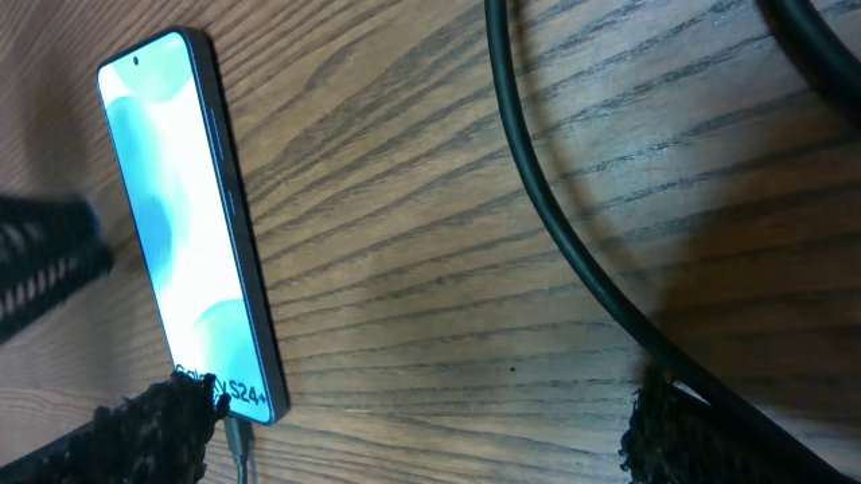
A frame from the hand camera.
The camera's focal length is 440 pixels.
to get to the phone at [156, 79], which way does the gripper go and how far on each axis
Left by 105 mm, then up by 58 mm, then forward by 105 mm.

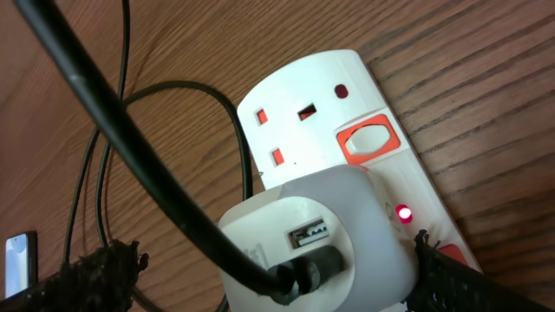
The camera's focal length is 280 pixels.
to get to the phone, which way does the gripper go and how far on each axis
Left by 296 mm, then down by 181 mm, then forward by 169 mm.

